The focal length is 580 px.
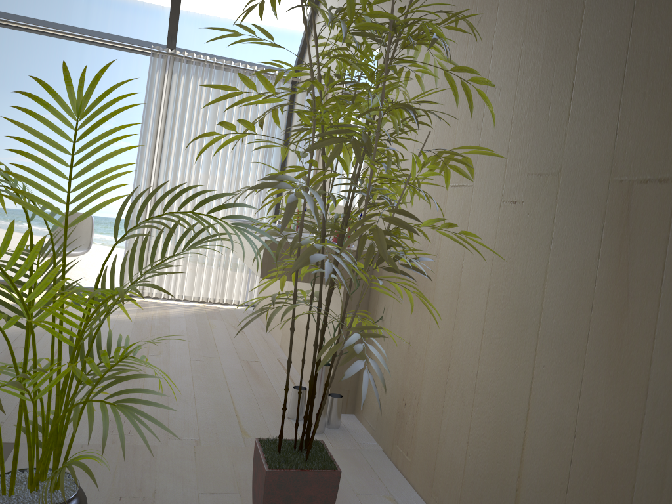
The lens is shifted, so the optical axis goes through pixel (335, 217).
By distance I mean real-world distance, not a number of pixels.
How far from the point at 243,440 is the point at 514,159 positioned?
4.88ft

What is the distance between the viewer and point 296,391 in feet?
8.44

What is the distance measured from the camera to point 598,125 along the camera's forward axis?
4.60 feet

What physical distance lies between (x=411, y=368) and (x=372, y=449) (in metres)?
0.42

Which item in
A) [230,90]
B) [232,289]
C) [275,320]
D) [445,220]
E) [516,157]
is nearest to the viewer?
[230,90]

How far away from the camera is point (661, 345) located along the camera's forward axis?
45.2 inches

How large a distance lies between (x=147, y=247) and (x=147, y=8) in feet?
37.9

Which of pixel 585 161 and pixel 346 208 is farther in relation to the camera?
pixel 346 208

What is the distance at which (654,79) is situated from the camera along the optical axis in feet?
4.11

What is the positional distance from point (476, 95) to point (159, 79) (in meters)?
3.53

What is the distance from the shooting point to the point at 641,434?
117 cm

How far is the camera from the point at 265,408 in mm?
2668

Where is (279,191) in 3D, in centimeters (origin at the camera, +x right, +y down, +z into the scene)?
(-17, -8, 176)

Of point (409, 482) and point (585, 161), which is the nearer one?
point (585, 161)

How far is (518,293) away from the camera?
1.62 m

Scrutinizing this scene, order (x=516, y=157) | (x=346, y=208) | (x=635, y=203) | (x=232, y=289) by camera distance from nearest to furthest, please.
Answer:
(x=635, y=203)
(x=346, y=208)
(x=516, y=157)
(x=232, y=289)

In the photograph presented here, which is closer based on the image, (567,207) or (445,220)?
(567,207)

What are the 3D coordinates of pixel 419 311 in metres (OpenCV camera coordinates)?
(0.32, 0.36, 2.21)

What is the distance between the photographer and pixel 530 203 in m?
1.62

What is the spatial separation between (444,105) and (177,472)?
1.62m

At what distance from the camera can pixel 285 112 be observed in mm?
5094

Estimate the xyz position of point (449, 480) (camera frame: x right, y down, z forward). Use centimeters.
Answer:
(36, 84, 185)

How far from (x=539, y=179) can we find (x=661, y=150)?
405mm
